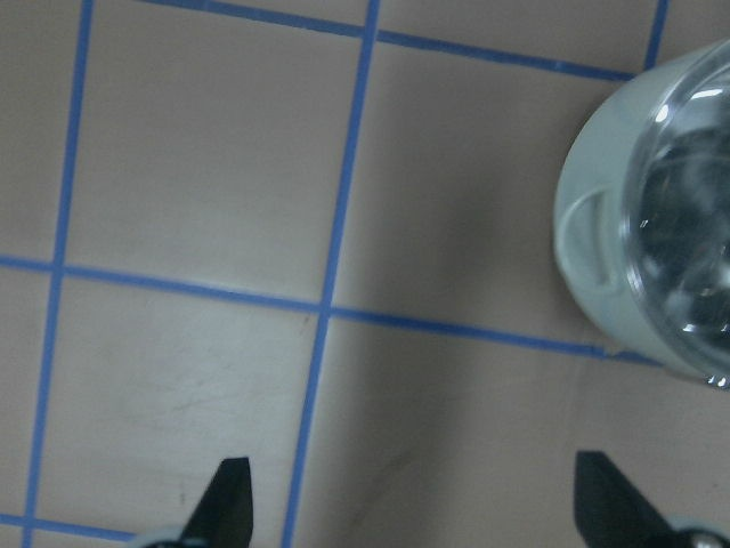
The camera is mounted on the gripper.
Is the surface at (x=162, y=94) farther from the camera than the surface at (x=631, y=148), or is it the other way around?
surface at (x=162, y=94)
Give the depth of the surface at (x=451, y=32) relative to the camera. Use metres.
0.451
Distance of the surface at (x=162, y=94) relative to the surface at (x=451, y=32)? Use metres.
0.253
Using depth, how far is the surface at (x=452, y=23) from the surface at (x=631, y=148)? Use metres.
0.199
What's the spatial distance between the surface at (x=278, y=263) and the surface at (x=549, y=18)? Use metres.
0.314
